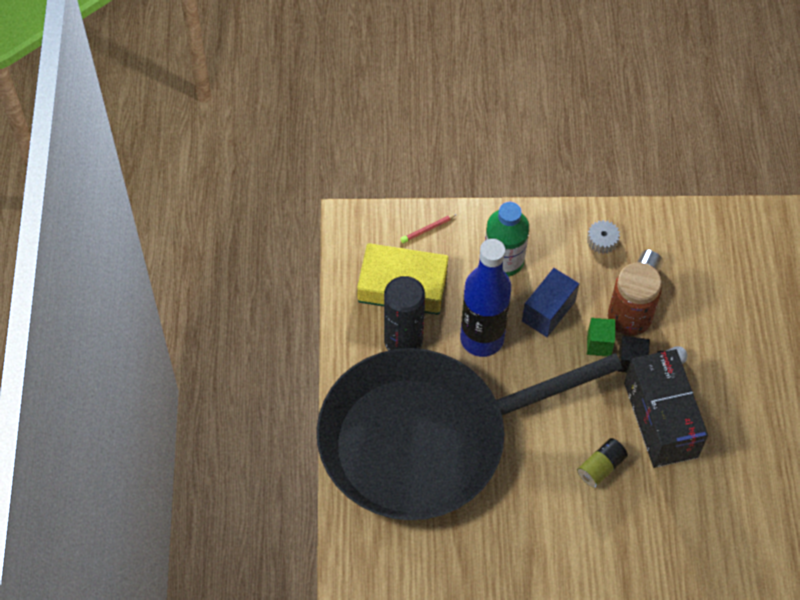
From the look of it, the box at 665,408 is 2.00 metres from the camera.
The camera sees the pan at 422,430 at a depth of 2.05 metres.
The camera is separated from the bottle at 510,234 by 2.09 metres.
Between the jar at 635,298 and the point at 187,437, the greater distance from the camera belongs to the point at 187,437.
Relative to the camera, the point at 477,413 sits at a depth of 2.06 metres.
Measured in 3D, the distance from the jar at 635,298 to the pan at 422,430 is 0.33 metres.
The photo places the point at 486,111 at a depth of 3.10 metres.
